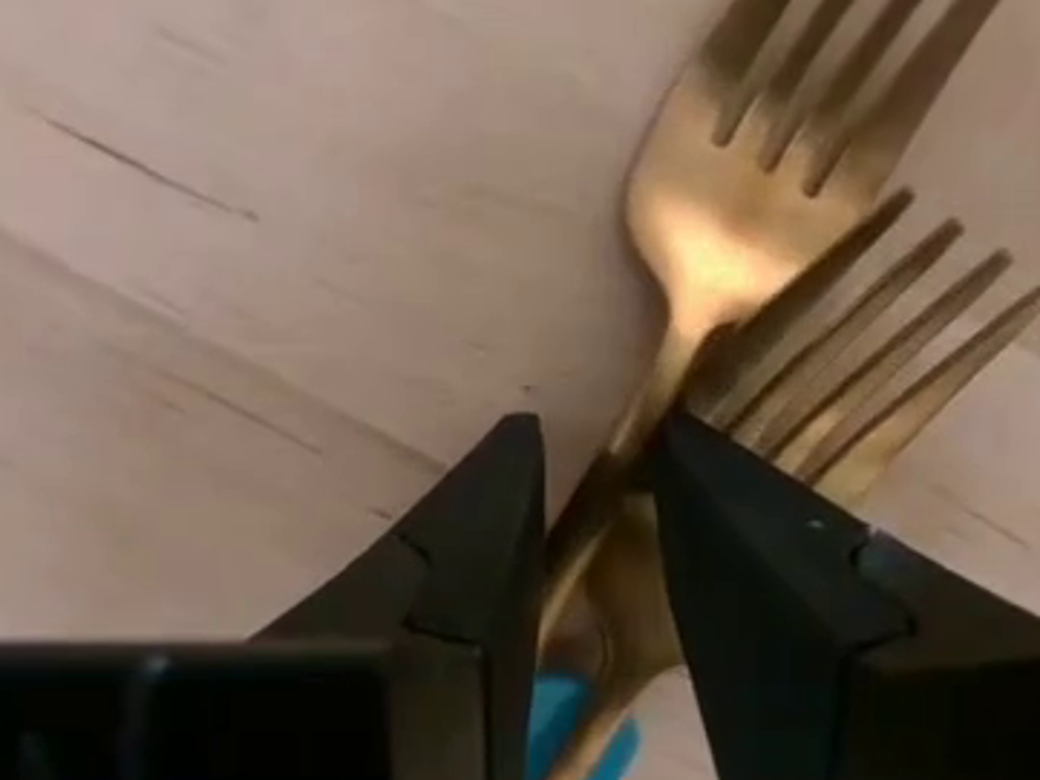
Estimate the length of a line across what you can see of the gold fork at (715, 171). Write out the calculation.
Real size ~ 2.4 cm
Endpoints: (653, 130), (825, 245)
Apparent size = sqrt((825 - 653)**2 + (245 - 130)**2) = 207 px
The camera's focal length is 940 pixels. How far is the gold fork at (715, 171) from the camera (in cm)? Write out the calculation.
Distance = focal length * real size / apparent size = 940 * 2.4 / 207 = 10.9 cm
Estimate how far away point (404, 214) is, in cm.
10.7
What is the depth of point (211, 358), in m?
0.108
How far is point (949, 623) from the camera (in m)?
0.061
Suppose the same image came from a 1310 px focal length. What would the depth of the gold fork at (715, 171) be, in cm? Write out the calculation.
Distance = focal length * real size / apparent size = 1310 * 2.4 / 207 = 15.2 cm
